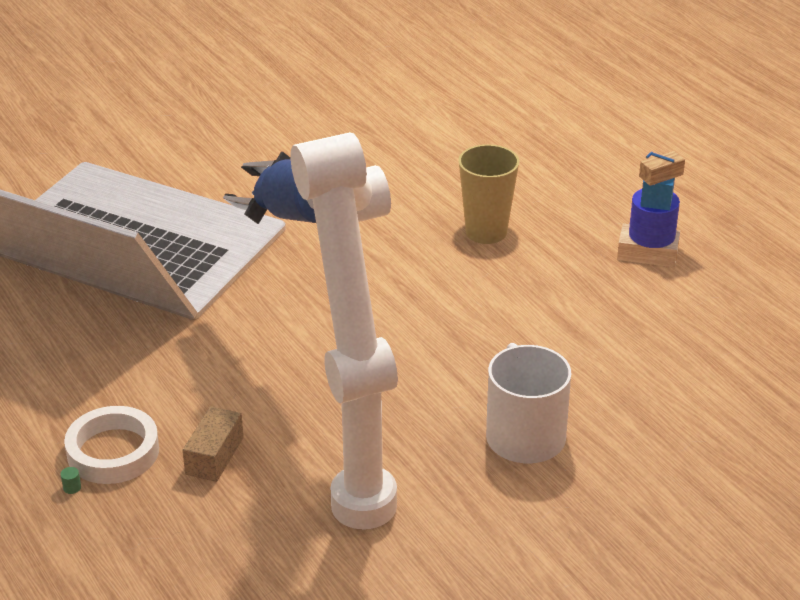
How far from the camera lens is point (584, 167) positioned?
88.56 inches

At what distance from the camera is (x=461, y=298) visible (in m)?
2.010

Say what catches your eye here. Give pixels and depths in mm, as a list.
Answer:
- cube (657,195): 2007 mm

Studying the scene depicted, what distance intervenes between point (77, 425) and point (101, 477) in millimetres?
78

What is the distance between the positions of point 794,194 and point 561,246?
1.148ft

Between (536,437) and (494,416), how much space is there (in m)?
0.051

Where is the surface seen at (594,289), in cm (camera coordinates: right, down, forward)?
(24.6, -1.3, 202.4)

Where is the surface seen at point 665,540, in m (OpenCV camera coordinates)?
(0.278, 0.252, 1.678)

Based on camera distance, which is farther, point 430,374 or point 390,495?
point 430,374

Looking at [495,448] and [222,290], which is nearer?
[495,448]

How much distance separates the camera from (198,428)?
1762mm

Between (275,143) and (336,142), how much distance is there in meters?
0.796

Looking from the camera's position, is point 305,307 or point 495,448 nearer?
point 495,448

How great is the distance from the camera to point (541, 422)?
173.7 centimetres

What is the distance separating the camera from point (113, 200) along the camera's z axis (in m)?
2.166

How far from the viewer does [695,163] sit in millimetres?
2257

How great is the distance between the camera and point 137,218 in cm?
213.2

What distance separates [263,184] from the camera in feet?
5.847
